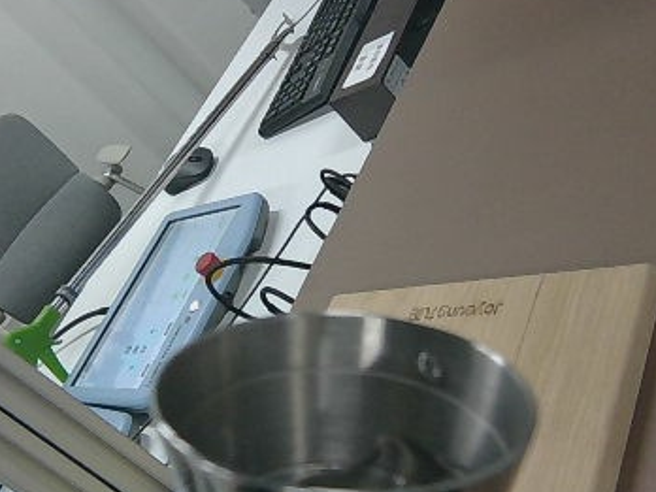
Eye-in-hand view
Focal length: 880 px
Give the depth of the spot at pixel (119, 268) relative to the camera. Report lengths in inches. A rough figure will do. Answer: 48
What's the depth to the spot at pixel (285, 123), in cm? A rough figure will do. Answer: 119
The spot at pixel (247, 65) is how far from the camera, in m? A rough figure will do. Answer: 1.50
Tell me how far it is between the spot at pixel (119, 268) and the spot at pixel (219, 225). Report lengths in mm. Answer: 236
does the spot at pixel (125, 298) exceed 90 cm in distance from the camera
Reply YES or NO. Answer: YES
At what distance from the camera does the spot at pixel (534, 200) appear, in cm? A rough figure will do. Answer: 59
